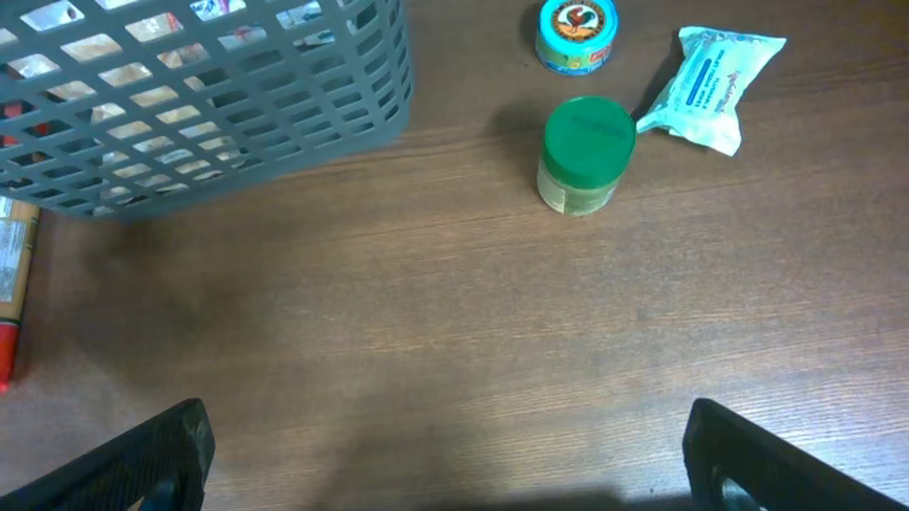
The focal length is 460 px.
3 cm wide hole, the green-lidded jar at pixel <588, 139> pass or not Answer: No.
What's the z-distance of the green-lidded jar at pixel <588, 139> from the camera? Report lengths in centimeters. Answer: Approximately 33.5 cm.
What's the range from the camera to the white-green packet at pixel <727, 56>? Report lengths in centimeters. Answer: Approximately 39.8 cm.
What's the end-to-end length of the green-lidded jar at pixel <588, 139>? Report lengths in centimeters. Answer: Approximately 9.6 cm.
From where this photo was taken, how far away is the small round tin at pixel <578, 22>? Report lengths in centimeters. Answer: Approximately 42.6 cm.
